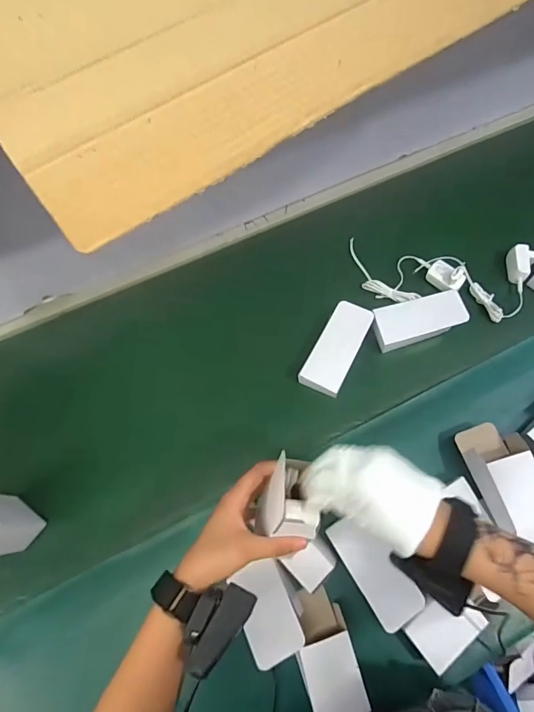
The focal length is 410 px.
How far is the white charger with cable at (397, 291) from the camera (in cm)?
70.8
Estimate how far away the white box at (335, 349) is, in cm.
64.0
